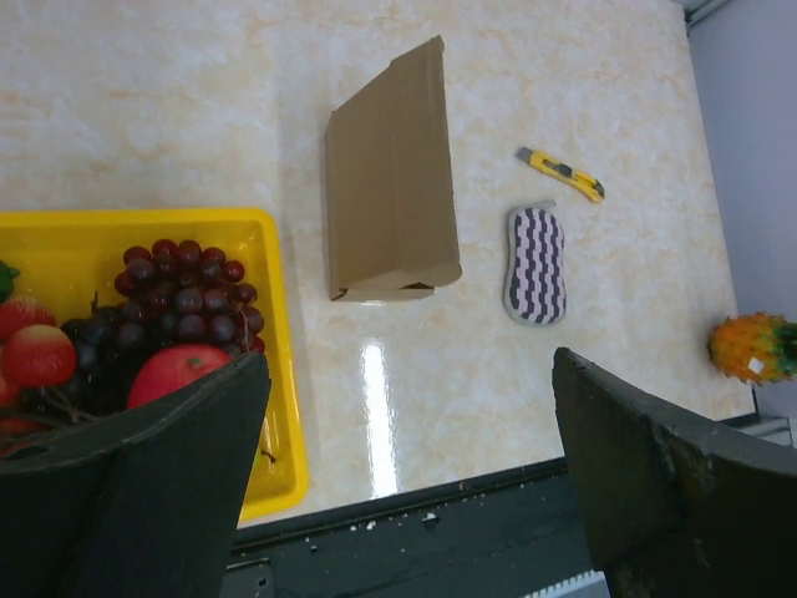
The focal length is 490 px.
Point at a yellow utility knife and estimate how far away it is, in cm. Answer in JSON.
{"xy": [536, 158], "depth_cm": 62.7}
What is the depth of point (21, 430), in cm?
31.0
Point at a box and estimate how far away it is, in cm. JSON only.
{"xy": [394, 246], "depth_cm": 38.6}
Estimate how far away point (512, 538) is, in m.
0.53
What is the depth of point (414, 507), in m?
0.49
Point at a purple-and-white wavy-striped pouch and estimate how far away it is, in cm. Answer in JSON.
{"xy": [536, 298], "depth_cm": 58.0}
